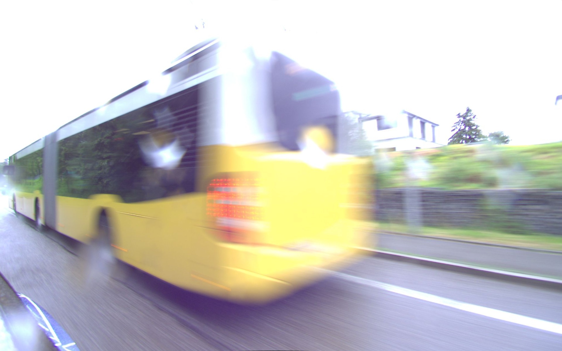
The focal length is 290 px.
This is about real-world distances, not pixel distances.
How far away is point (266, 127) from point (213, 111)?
1.03m

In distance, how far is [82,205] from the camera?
216 inches

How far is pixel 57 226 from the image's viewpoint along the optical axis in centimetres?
689

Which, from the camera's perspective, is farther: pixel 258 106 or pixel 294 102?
pixel 258 106

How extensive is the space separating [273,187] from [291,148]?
0.35 meters

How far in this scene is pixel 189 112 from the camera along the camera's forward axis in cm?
298

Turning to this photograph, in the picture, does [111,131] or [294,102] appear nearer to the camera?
[294,102]

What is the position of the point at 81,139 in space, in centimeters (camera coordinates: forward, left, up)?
(556, 372, 64)

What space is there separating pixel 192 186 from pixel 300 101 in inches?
75.6

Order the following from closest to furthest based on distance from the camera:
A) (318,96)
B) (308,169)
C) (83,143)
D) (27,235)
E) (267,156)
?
1. (318,96)
2. (308,169)
3. (267,156)
4. (83,143)
5. (27,235)

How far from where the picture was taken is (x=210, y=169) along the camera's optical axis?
277cm

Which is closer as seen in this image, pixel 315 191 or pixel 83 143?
pixel 315 191

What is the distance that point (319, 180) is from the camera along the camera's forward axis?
2082 millimetres

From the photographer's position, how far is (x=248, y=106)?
246 centimetres

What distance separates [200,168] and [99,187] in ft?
11.0

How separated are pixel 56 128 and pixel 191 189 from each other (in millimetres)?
5860

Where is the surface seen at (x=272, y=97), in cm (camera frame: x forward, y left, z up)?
(232, 3, 60)

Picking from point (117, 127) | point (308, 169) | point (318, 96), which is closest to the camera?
point (318, 96)

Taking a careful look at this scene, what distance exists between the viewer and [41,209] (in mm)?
8351

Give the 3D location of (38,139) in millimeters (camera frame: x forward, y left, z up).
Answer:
(8851, 7217, 1047)

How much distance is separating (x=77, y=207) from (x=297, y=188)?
543 centimetres

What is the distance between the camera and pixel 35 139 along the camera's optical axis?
356 inches

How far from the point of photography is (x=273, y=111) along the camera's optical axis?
7.59ft
